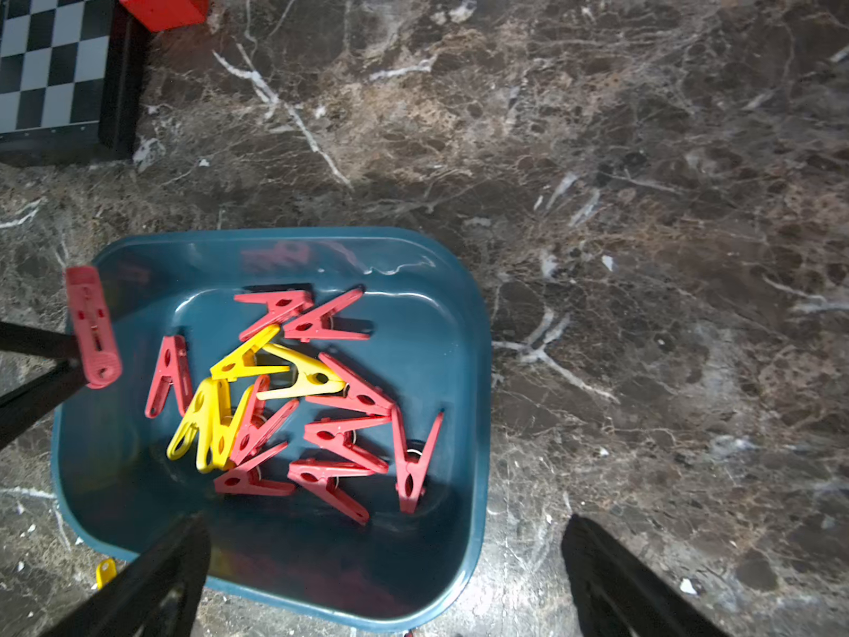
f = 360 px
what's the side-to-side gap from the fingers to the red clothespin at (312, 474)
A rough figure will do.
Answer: left by 2 inches
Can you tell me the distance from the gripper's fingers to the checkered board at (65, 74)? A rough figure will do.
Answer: 16 inches
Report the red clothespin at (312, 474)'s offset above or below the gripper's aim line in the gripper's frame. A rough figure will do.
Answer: down by 3 inches
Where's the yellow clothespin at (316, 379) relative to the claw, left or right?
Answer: left
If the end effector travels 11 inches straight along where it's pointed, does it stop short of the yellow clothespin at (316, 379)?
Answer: nope
